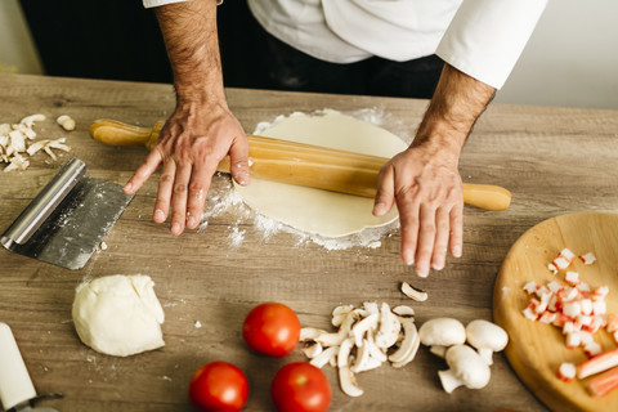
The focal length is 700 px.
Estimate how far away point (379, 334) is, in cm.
66.4
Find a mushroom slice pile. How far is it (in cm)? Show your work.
Location: (363, 341)
Edge pixels: (307, 355), (415, 327)
Span in pixels = √((415 − 307)² + (355 − 327)²) = 112 px
Actual span ≈ 10.6 cm
Depth = focal length × actual span ÷ span in pixels = 700 × 10.6 ÷ 112 = 66.2 cm
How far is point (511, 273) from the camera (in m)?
0.697
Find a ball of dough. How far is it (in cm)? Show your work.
Location: (119, 314)
Edge pixels: (74, 301), (160, 326)
Span in pixels = √((160 − 74)² + (326 − 301)²) = 90 px
Actual span ≈ 8.3 cm
Depth = focal length × actual span ÷ span in pixels = 700 × 8.3 ÷ 90 = 64.6 cm
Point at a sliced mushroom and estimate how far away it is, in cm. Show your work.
Location: (346, 370)
Edge pixels: (344, 340), (350, 395)
Span in pixels = √((350 − 344)² + (395 − 340)²) = 55 px
Actual span ≈ 5.2 cm
Depth = focal length × actual span ÷ span in pixels = 700 × 5.2 ÷ 55 = 66.2 cm
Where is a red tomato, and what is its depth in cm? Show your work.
Location: (272, 330)
Edge pixels: (242, 325), (299, 334)
Span in pixels = √((299 − 242)² + (334 − 325)²) = 58 px
Actual span ≈ 5.2 cm
Depth = focal length × actual span ÷ span in pixels = 700 × 5.2 ÷ 58 = 62.8 cm
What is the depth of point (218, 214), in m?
0.770
